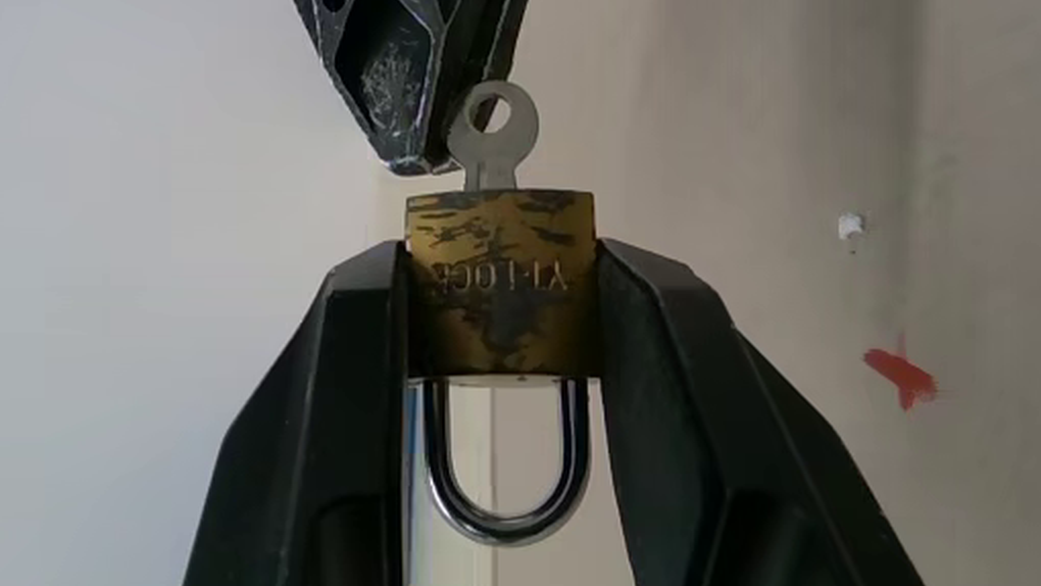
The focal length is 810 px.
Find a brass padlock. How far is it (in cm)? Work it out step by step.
Location: (503, 256)
Endpoints: (406, 233), (592, 229)
Apparent span = √((592 - 406)² + (233 - 229)²) = 186 px
True span ≈ 2.2 cm
Distance from the camera = focal length × true span / apparent span = 810 × 2.2 / 186 = 9.6 cm
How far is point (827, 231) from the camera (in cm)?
15.6
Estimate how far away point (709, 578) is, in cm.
6.4
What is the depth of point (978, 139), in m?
0.12
